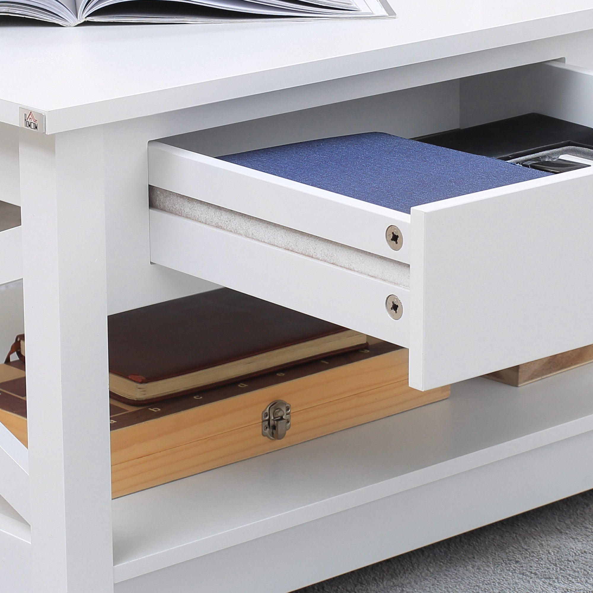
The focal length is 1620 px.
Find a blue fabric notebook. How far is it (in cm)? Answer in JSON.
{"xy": [385, 169], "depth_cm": 87.5}
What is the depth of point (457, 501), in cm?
108.5
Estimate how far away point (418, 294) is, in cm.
75.6
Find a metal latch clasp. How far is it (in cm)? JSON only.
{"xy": [275, 419], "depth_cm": 106.3}
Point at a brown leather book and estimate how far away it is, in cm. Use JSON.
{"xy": [211, 342], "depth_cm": 109.0}
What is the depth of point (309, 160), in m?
0.893
